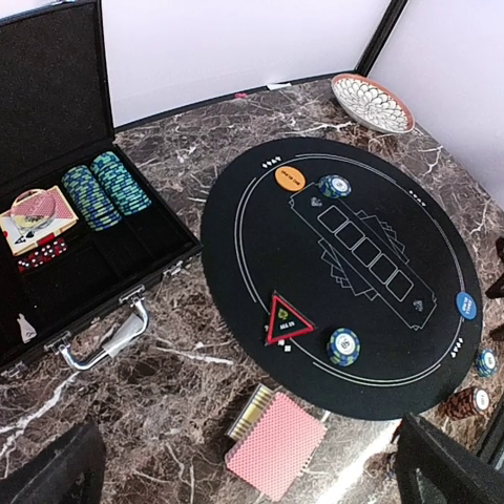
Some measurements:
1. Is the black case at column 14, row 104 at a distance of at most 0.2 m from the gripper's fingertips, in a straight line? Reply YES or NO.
NO
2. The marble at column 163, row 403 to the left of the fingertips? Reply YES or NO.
YES
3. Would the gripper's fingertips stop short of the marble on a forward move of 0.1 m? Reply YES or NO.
YES
